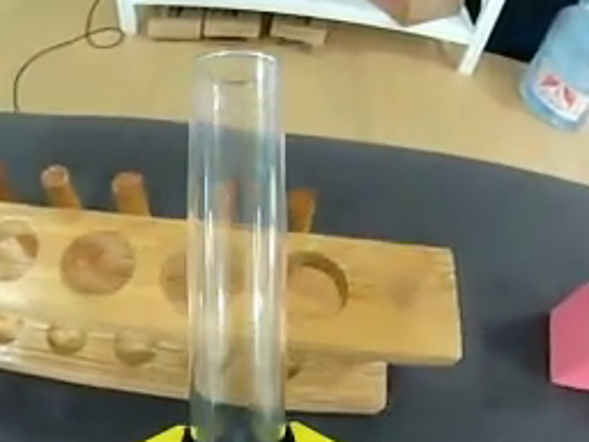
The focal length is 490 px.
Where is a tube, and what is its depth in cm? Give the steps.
Pixel: (235, 143)
Edges: (189, 405), (281, 405)
Apparent size = 281 - 189 = 92 px
True size ≈ 2.0 cm
Distance = focal length * true size / apparent size = 490 * 2.0 / 92 = 10.7 cm
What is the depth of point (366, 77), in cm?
141.0
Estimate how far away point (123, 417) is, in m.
0.193
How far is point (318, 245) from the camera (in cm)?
13.9
